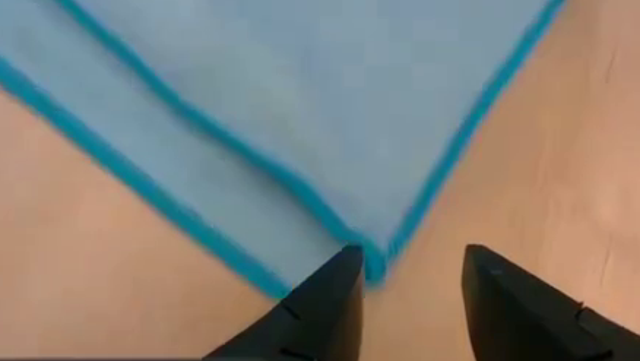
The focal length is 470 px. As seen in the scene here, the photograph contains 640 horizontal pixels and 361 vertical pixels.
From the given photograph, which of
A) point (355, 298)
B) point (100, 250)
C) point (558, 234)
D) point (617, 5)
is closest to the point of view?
point (355, 298)

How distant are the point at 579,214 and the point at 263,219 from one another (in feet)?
0.378

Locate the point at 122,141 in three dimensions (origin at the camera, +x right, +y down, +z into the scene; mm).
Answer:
(-57, -11, 143)

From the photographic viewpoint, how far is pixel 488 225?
6.20 inches

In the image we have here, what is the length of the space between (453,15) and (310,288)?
14.1cm

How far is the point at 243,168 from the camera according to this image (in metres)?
0.148

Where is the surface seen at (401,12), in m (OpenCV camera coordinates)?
(0.031, -0.064, 0.178)

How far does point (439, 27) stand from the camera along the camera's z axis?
18.0 centimetres

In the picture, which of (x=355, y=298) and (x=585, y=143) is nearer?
(x=355, y=298)

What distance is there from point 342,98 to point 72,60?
0.082 m

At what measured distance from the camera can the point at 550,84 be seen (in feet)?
0.598

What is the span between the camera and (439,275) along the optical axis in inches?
5.86

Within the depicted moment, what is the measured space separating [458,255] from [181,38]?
0.113 meters

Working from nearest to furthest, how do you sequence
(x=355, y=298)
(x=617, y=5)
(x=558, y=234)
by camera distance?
(x=355, y=298) < (x=558, y=234) < (x=617, y=5)

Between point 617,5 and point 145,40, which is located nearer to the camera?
point 145,40

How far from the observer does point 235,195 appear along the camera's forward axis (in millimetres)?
145

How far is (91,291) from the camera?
0.129 meters

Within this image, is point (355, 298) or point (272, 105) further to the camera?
point (272, 105)

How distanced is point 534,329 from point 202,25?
0.137 metres

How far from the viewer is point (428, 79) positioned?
171 millimetres

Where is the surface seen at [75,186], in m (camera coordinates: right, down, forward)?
(-0.067, 0.002, 0.137)

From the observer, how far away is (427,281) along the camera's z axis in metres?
0.147
